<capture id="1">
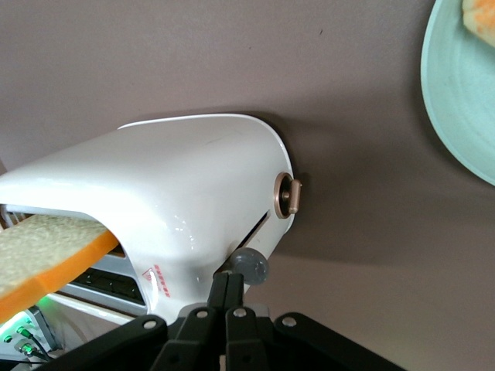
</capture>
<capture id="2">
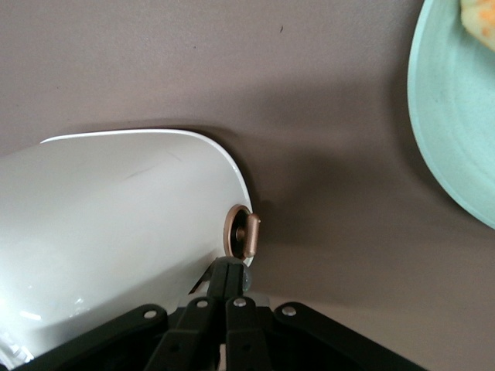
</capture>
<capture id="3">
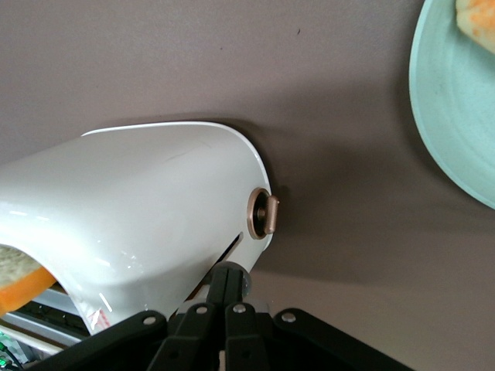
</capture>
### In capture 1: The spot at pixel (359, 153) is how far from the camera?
~0.253 m

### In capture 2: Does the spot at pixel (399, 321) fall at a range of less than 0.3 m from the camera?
yes

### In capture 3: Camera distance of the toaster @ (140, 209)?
~0.146 m

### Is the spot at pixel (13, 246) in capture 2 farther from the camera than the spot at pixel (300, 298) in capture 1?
no

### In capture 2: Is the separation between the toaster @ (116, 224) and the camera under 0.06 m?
no

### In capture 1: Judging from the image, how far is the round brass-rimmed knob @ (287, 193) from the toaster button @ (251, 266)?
~0.097 m

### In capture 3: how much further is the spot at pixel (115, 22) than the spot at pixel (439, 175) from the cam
~0.050 m

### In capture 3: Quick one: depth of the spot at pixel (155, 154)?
~0.182 m

